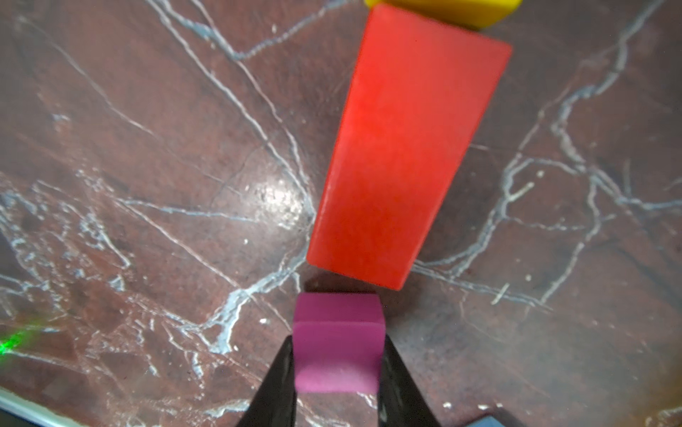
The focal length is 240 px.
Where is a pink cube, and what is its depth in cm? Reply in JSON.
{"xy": [339, 325], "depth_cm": 7.7}
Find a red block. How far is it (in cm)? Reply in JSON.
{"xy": [429, 68], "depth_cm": 4.9}
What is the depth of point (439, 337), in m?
0.095
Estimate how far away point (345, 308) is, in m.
0.082
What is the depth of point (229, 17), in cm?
6.3
